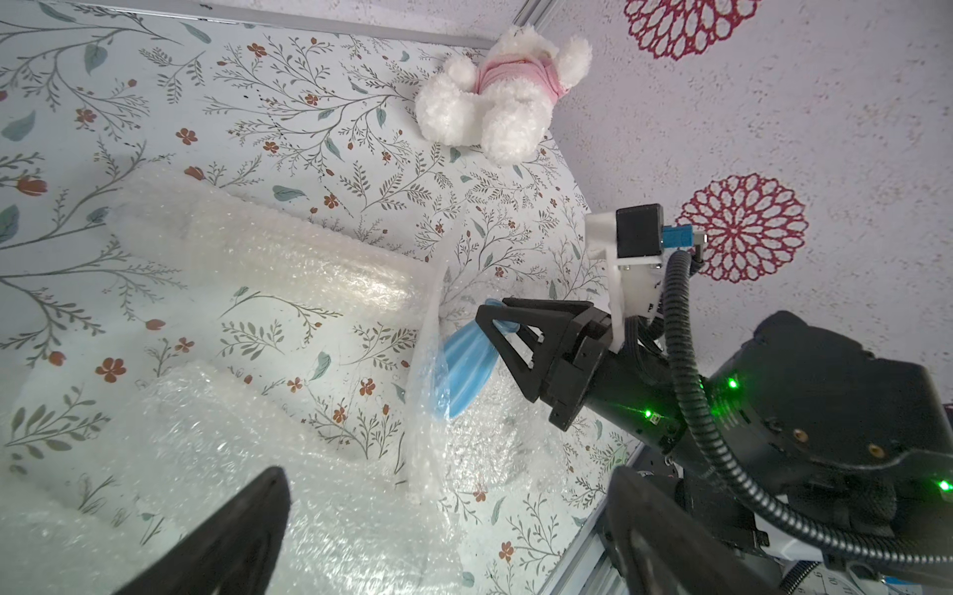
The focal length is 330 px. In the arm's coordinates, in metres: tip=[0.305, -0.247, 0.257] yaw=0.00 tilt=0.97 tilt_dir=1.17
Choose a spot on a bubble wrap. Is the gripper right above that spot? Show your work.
Bubble wrap: pixel (355, 269)
Going straight down, the gripper lands at: (328, 458)
Gap right in the picture ≈ 0.003 m
Gap up in the picture ≈ 0.145 m
Picture right, in the arm's axes = (cos(yaw), sin(yaw)) = (cos(0.00), sin(0.00)) = (1.000, 0.000)
Picture up, in the arm's axes = (-sin(yaw), cos(yaw)) = (0.000, 1.000)
Move = gap right × picture right + gap up × picture up = 0.003 × (1.000, 0.000) + 0.145 × (0.000, 1.000) = (0.003, 0.145) m
Target = tip + move = (0.305, -0.247) + (0.003, 0.145) = (0.308, -0.102) m
Distance to move = √(0.003² + 0.145²) = 0.145 m
Lined up (within 0.02 m)? 0.145 ≥ 0.02, so no
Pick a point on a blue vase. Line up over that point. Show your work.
Blue vase: pixel (471, 354)
Going straight down, the gripper lands at: (328, 458)
Gap right in the picture ≈ 0.108 m
Gap up in the picture ≈ 0.079 m
Picture right, in the arm's axes = (cos(yaw), sin(yaw)) = (cos(0.00), sin(0.00)) = (1.000, 0.000)
Picture up, in the arm's axes = (-sin(yaw), cos(yaw)) = (0.000, 1.000)
Move = gap right × picture right + gap up × picture up = 0.108 × (1.000, 0.000) + 0.079 × (0.000, 1.000) = (0.108, 0.079) m
Target = tip + move = (0.305, -0.247) + (0.108, 0.079) = (0.413, -0.168) m
Distance to move = √(0.108² + 0.079²) = 0.134 m
Lined up already (within 0.02 m)? 0.134 ≥ 0.02, so no
